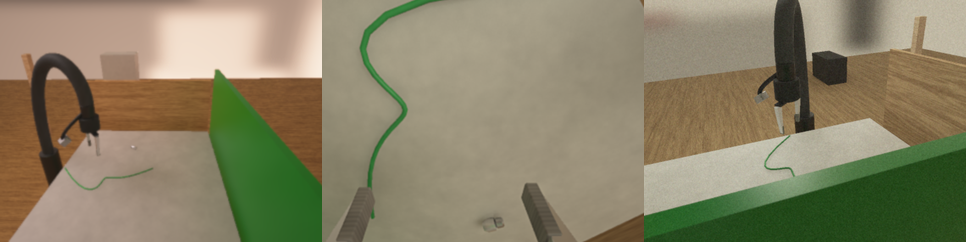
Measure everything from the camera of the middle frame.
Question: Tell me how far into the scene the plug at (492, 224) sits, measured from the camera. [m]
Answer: 0.330 m.

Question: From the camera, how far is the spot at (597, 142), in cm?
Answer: 29.1 cm.

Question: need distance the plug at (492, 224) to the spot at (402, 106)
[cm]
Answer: 24.3 cm.

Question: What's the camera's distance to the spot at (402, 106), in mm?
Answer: 203 mm.

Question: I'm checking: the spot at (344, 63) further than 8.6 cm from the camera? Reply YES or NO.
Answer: YES.

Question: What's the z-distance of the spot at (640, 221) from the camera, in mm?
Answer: 469 mm.

